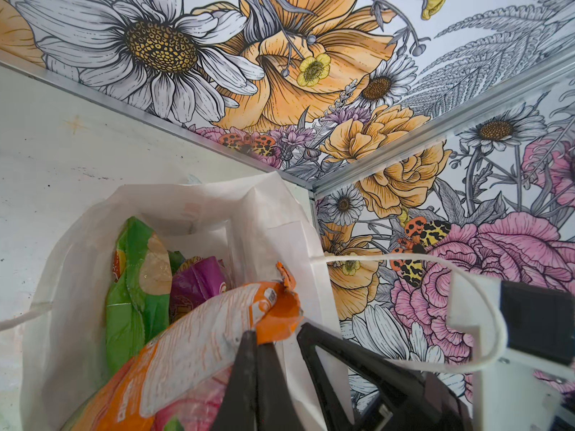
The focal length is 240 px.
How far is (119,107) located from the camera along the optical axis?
1.340 ft

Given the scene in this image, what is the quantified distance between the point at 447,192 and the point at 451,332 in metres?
0.278

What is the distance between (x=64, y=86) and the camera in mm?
348

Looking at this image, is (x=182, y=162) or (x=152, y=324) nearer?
(x=152, y=324)

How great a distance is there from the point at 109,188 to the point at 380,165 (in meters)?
0.646

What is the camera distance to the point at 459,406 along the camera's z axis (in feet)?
0.551

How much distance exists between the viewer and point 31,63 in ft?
1.061

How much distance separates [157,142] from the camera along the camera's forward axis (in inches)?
17.01

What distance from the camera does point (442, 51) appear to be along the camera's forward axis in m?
0.450

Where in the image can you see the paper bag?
(69, 280)

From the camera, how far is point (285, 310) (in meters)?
0.102

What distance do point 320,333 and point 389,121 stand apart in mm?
540

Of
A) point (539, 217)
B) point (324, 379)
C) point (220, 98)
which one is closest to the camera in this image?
point (324, 379)

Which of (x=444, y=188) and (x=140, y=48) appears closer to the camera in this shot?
(x=140, y=48)

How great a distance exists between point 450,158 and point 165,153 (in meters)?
0.628

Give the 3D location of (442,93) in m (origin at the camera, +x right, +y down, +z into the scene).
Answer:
(0.318, -0.238, 0.541)

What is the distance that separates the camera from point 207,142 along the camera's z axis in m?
0.535

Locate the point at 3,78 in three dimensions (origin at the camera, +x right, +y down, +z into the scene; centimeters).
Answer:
(-39.9, -18.1, 28.4)
